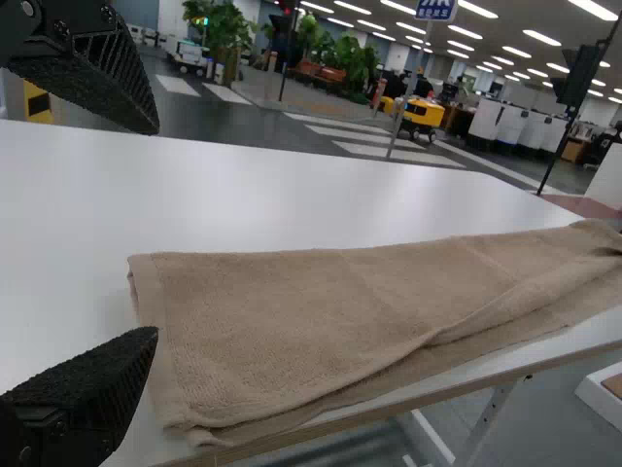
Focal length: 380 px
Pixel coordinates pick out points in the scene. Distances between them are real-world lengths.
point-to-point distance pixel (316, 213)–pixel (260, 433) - 347 mm.
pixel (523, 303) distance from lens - 394 mm.
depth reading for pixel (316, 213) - 529 mm.
